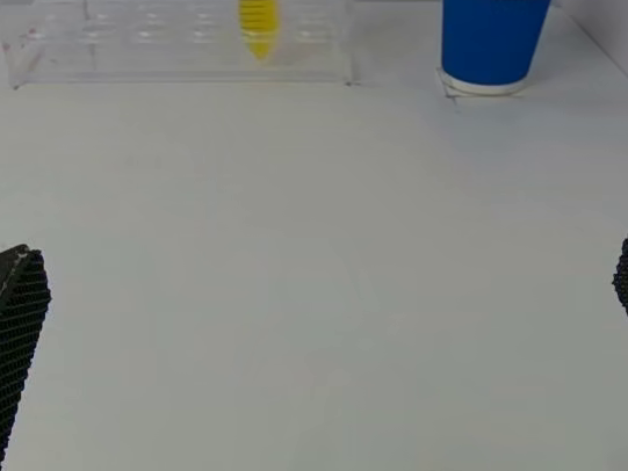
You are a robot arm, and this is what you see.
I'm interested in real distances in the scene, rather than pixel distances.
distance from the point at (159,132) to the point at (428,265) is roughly 0.198 m
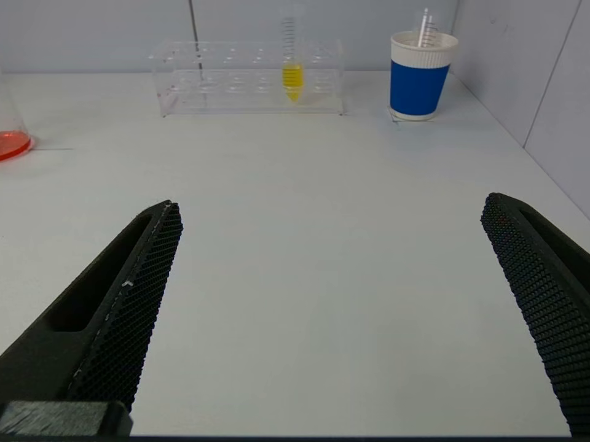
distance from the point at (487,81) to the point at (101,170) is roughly 0.489 m
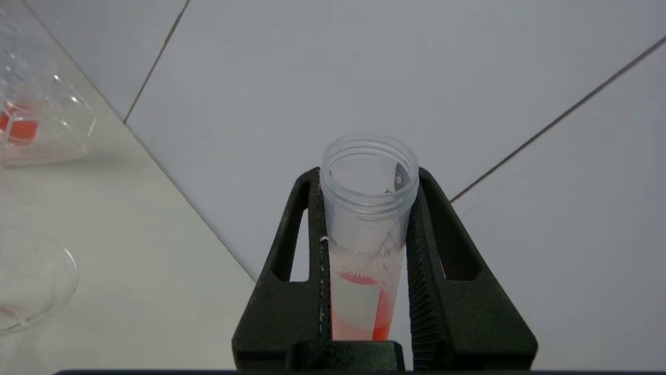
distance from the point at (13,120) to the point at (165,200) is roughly 0.186 m
